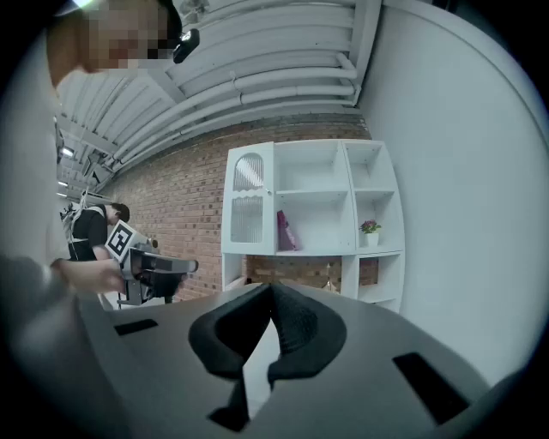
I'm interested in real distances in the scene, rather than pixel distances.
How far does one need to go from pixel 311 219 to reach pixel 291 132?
0.861 meters

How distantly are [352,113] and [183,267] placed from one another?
70.02 inches

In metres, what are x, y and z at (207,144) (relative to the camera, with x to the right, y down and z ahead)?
(-0.717, -0.819, 1.226)

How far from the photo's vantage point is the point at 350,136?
0.985 meters

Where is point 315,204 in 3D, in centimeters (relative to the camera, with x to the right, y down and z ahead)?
(30.0, -9.8, 87.3)

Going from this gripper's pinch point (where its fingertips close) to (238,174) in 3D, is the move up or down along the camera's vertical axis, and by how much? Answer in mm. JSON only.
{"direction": "up", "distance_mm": 315}

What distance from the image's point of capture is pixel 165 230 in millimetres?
1154

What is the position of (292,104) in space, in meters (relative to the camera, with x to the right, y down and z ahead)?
(0.193, -1.065, 0.964)

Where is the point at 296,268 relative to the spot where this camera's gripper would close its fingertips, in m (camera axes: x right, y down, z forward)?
(0.184, 0.317, 0.799)

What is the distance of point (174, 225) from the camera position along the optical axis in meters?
1.139

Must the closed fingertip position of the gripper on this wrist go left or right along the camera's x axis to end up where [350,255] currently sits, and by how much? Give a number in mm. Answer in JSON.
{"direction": "right", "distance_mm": 433}

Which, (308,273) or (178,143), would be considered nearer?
(308,273)

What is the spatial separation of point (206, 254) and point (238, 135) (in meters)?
1.207

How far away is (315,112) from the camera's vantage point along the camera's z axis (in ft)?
3.571

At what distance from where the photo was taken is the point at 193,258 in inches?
41.58

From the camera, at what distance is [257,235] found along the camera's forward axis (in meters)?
0.661

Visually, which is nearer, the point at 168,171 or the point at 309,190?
the point at 309,190

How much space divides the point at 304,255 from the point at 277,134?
110.9 centimetres

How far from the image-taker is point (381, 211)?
0.691m

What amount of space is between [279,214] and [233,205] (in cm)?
26.5

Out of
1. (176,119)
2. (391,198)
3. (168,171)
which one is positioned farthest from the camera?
(168,171)

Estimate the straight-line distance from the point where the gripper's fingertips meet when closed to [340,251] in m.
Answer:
0.600

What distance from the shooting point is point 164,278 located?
18.2cm

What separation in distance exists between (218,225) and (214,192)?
0.995 ft

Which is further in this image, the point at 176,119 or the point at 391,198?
the point at 176,119

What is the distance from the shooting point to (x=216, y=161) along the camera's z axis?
45.66 inches

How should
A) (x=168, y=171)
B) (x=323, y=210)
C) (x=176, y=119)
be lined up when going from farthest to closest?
(x=168, y=171) > (x=176, y=119) > (x=323, y=210)
